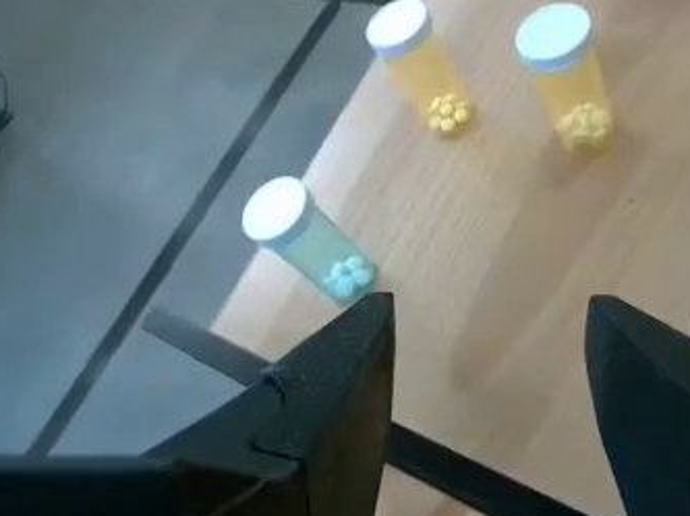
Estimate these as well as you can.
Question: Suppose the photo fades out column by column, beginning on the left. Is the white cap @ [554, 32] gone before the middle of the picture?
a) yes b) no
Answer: b) no

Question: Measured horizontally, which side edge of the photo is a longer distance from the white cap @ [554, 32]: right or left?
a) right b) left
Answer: b) left

